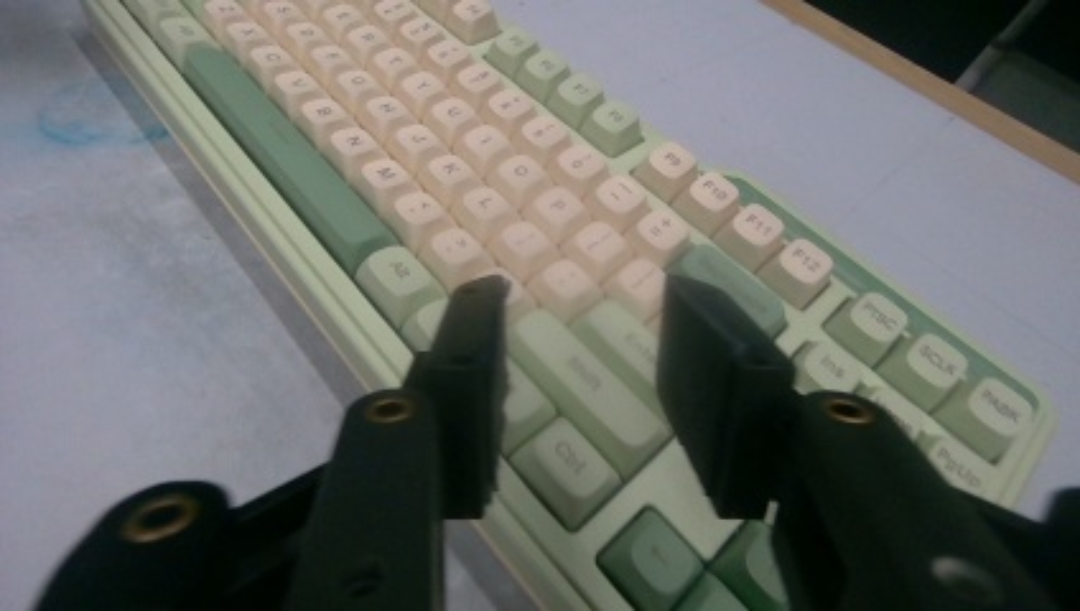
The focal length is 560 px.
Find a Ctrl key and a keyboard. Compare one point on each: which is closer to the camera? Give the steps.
Ctrl key: pixel (571, 477), depth ≈ 13.0 cm
Keyboard: pixel (421, 161), depth ≈ 18.8 cm
Depths: 13.0 < 18.8
Answer: Ctrl key
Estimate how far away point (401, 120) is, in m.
0.20
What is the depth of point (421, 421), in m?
0.07
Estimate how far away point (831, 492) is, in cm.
6.1
